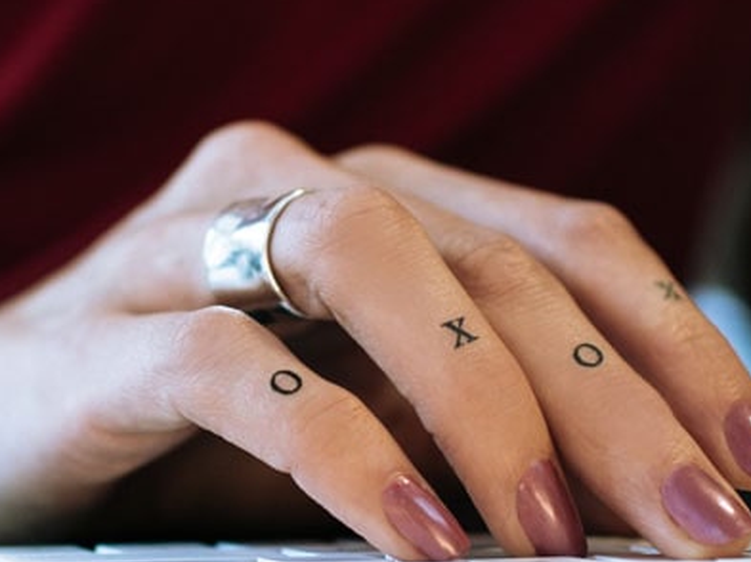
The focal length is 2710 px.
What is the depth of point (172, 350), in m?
0.531
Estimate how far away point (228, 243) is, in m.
0.561
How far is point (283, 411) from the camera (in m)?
0.512
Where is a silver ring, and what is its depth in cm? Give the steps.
Pixel: (247, 255)
Edges: (243, 308), (251, 199)
Size in the image = sqrt((251 - 243)^2 + (308 - 199)^2) = 109 px
Real size ≈ 2.2 cm
Depth = focal length * real size / size in the image = 2710 * 2.2 / 109 = 54.7 cm
